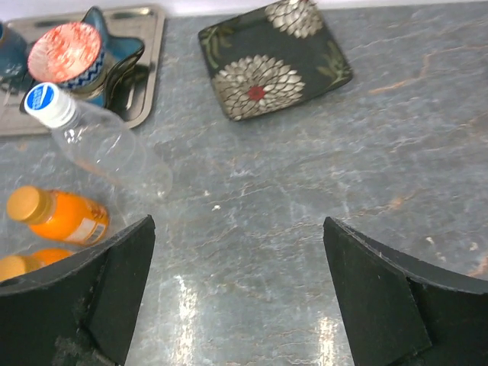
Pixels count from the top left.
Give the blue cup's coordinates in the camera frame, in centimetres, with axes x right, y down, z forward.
(-39.2, -23.8, 50.4)
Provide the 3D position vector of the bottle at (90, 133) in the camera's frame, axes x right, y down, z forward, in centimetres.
(-13.9, -4.6, 27.1)
